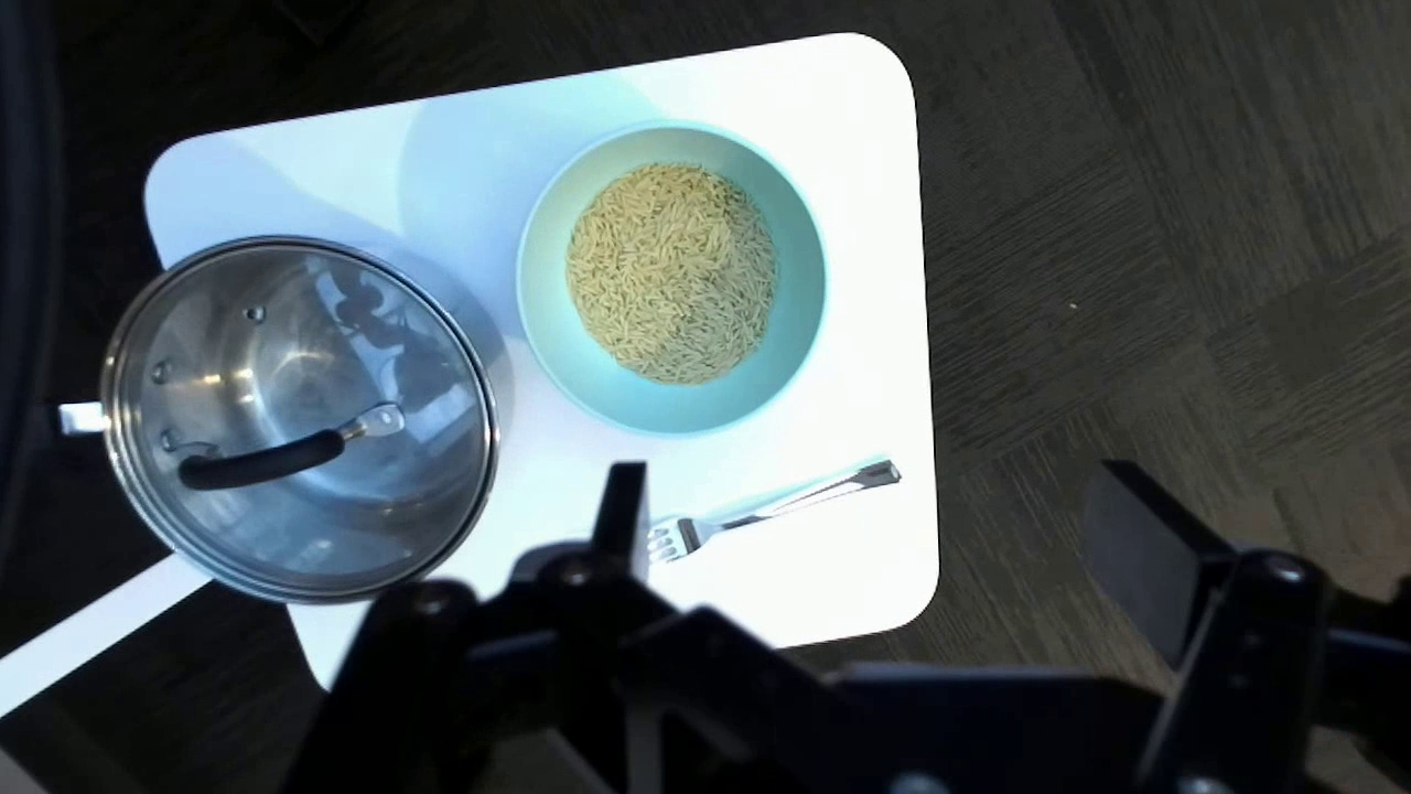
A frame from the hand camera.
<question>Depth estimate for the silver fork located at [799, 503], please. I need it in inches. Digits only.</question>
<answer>19</answer>
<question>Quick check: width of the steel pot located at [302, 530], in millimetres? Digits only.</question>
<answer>168</answer>
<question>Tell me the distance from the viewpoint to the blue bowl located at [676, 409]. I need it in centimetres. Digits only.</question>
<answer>42</answer>
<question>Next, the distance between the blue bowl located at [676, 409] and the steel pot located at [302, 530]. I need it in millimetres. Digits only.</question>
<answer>191</answer>
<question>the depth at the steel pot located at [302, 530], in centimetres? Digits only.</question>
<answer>39</answer>
